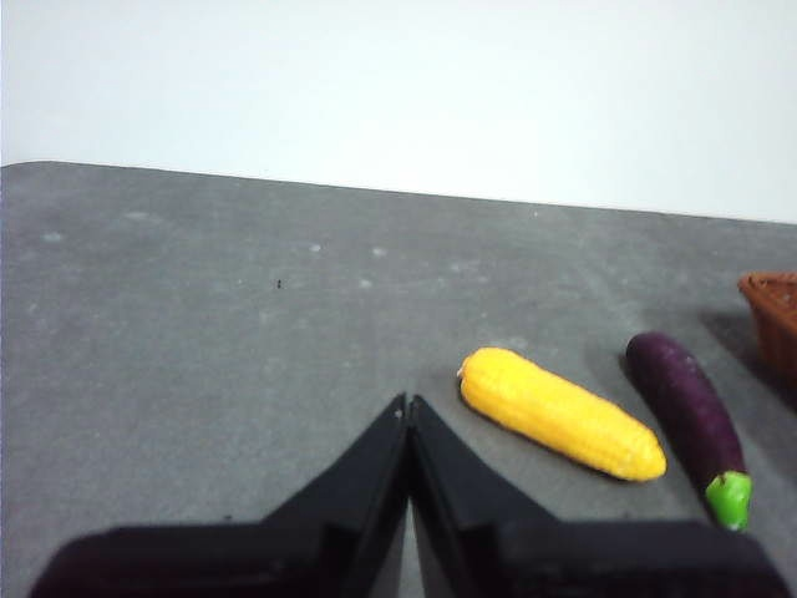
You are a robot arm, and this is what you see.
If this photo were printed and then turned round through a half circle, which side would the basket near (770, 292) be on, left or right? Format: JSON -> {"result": "left"}
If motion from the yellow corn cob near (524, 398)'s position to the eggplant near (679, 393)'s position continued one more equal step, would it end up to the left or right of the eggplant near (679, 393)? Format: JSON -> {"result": "right"}
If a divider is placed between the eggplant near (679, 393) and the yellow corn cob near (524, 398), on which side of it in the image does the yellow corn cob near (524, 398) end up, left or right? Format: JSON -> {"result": "left"}
